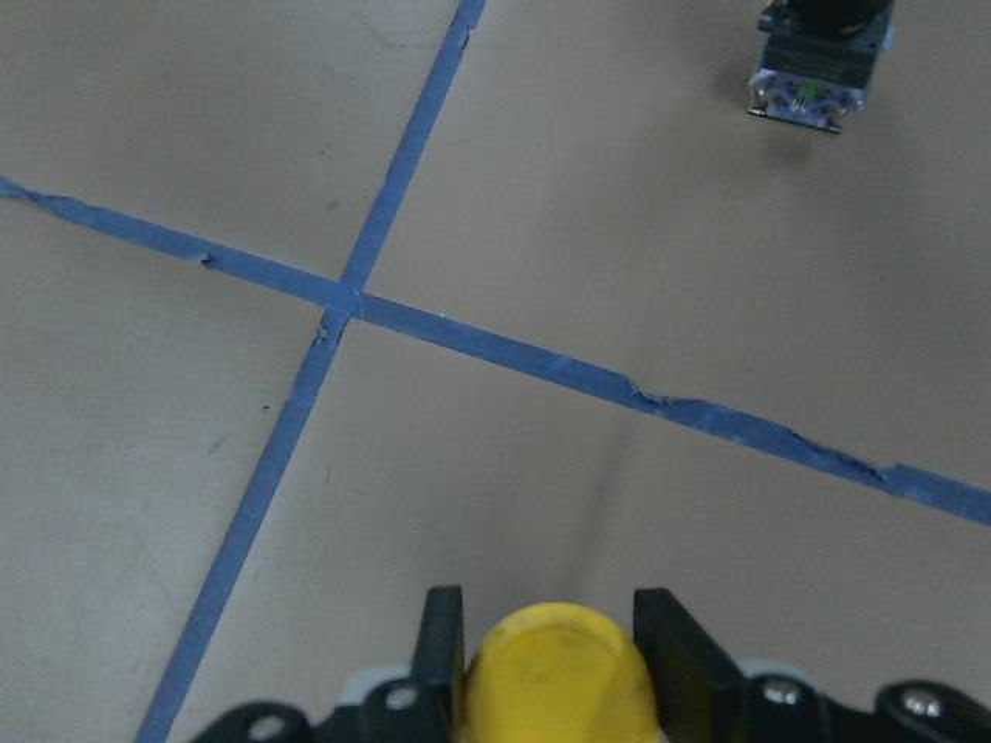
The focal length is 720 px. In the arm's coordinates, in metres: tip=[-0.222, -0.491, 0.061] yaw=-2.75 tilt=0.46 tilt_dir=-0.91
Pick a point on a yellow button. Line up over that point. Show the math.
Yellow button: at (555, 677)
Going straight down, the gripper lands at: (551, 630)
Offset right in the picture ≈ 0.002 m
Offset up in the picture ≈ -0.007 m
Picture right, in the arm's axes = (cos(yaw), sin(yaw)) = (cos(-2.75), sin(-2.75)) = (-0.924, -0.382)
Picture up, in the arm's axes = (-sin(yaw), cos(yaw)) = (0.382, -0.924)
Move = offset right * picture right + offset up * picture up = 0.002 * (-0.924, -0.382) + (-0.007) * (0.382, -0.924) = (-0.005, 0.006) m
Target = tip + move = (-0.222, -0.491) + (-0.005, 0.006) = (-0.227, -0.485) m
Length of the move = sqrt((-0.005)^2 + 0.006^2) = 0.008 m
Lined up already (within 0.02 m)? 0.008 < 0.02, so yes
